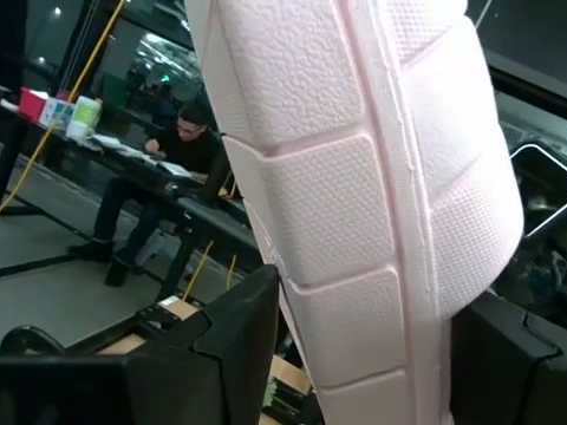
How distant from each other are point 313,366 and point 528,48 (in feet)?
12.036

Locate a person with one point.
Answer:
[178,154]

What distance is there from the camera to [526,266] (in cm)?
18.1

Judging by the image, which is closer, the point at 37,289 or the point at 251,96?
the point at 251,96

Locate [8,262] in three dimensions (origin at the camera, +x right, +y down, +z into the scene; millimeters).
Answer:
(-1605, 295, 2308)

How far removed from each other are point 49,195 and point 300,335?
404.2 cm

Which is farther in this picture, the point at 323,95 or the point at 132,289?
the point at 132,289

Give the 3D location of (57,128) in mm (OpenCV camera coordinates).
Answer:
(-1247, -466, 2174)

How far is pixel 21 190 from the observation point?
10.984ft

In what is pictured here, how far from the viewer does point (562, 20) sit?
2853 mm

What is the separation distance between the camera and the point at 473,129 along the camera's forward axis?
0.078m

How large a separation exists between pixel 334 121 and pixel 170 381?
0.051m

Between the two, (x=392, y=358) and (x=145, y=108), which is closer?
(x=392, y=358)

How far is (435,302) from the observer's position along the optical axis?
0.252 feet

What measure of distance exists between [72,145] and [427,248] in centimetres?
232.0

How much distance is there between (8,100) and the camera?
7.310 feet

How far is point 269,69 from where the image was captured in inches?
2.77

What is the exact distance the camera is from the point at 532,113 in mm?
3091
